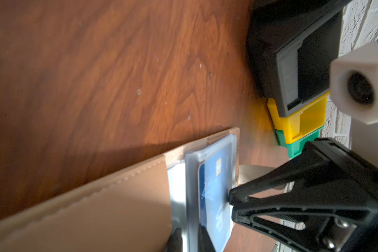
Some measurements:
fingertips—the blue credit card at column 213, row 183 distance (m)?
approximately 0.038 m

